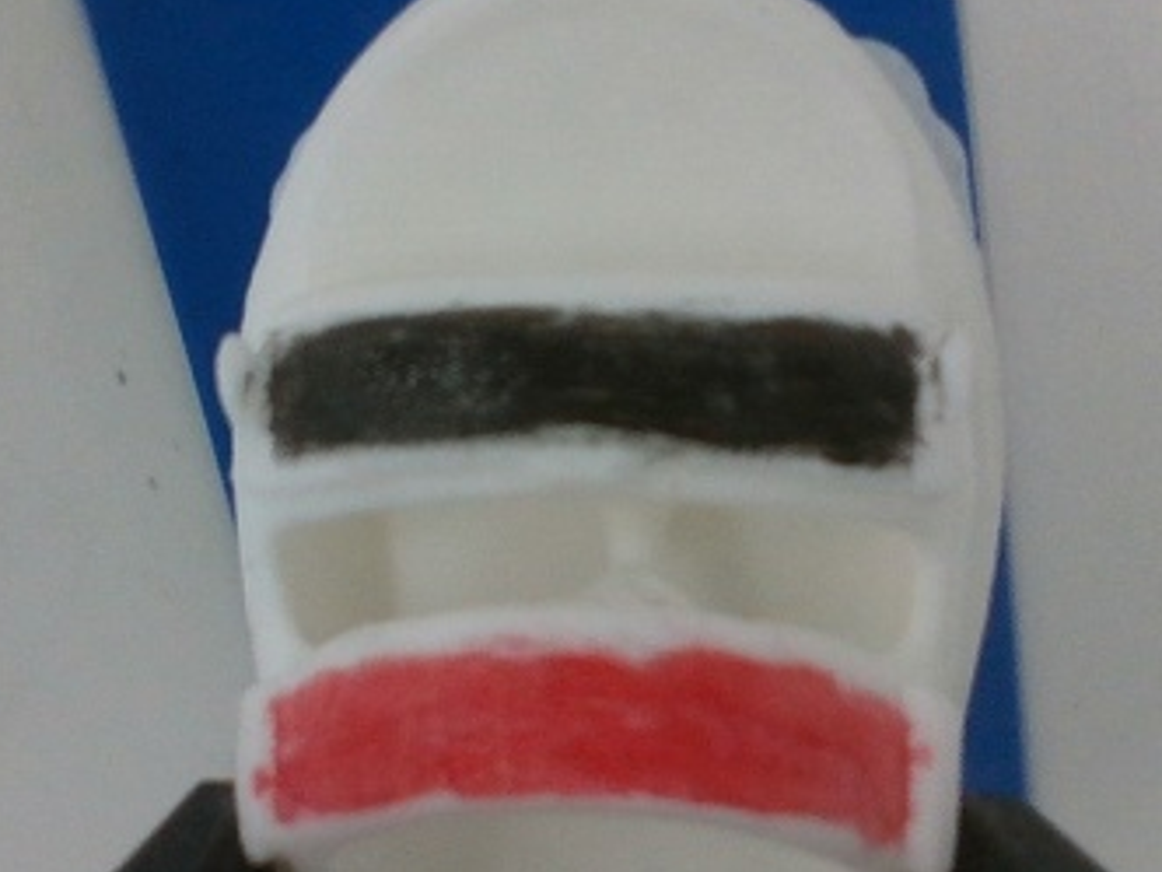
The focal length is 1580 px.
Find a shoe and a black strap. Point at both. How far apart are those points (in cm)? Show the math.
Shoe: at (603, 551), depth: about 9.5 cm
Black strap: at (593, 386), depth: about 9.5 cm
Difference across the image: about 1.0 cm
Depth difference = 9.5 - 9.5 = 0.0 cm
Total distance = sqrt(difference across the image^2 + depth difference^2) = sqrt(1.0^2 + 0.0^2) = 1.0 cm
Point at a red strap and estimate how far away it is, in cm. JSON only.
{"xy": [589, 740], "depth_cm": 9.0}
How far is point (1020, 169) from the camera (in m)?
0.189
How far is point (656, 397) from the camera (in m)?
0.095
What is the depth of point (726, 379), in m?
0.095
